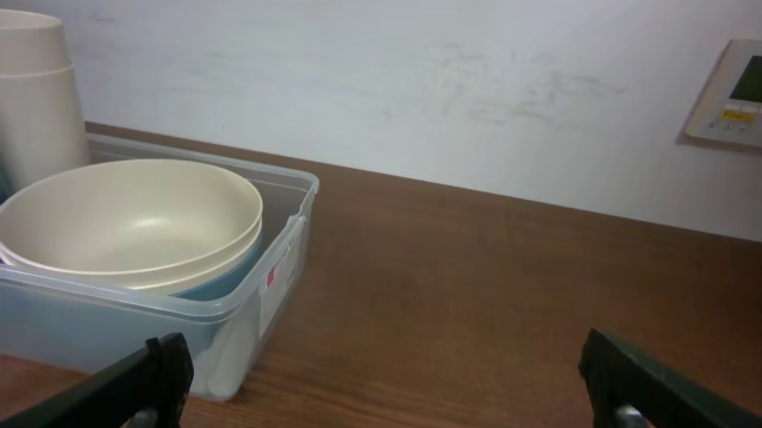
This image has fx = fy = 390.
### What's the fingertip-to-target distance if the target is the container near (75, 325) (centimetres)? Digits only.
22.7

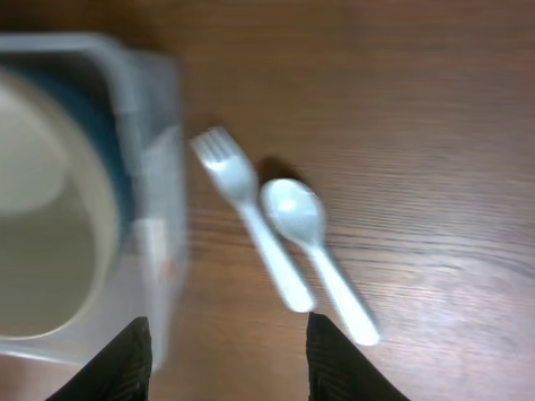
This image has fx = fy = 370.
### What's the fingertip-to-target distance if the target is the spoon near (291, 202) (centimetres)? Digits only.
16.7

